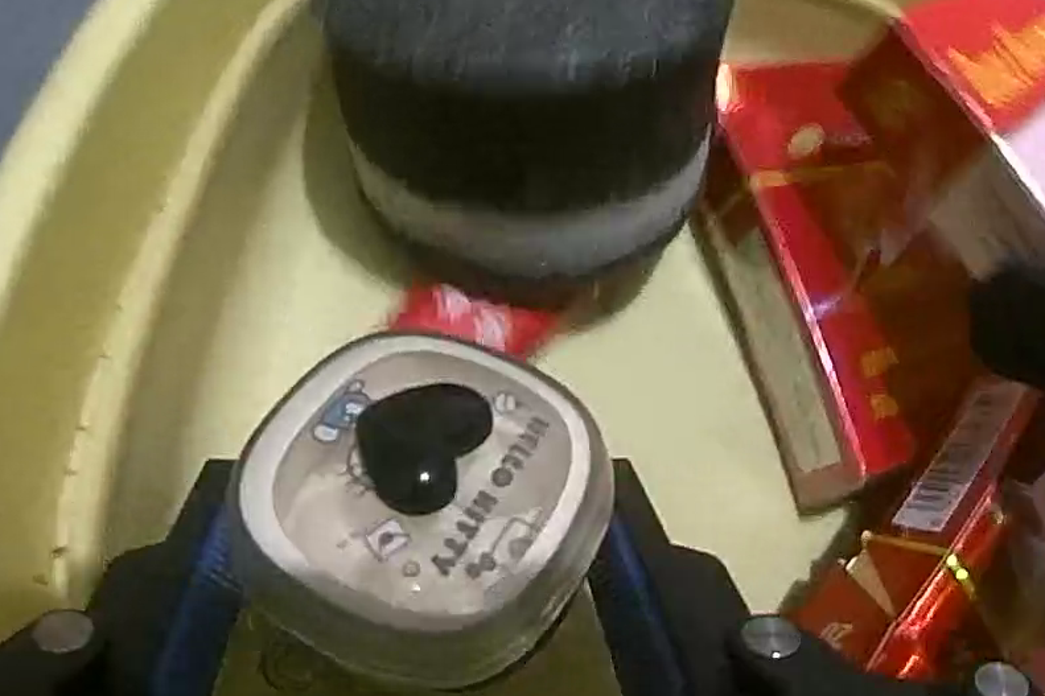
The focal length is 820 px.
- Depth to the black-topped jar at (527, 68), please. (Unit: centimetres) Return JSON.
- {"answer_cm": 10.5}
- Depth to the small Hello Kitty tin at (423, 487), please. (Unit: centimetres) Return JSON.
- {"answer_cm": 8.7}
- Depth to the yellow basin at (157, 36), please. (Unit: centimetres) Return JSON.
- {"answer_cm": 12.3}
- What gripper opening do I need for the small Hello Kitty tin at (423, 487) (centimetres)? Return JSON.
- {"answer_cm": 4.1}
